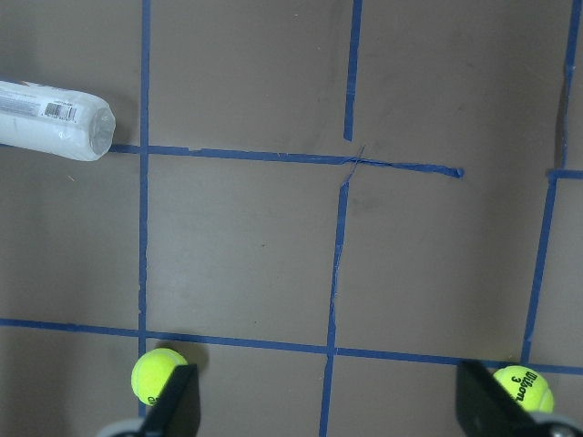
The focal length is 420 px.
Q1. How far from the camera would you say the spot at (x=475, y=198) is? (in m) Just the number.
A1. 0.51

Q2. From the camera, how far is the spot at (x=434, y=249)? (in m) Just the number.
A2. 0.52

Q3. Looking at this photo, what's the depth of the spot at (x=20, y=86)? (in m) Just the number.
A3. 0.46

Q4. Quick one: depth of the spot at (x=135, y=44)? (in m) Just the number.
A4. 0.50

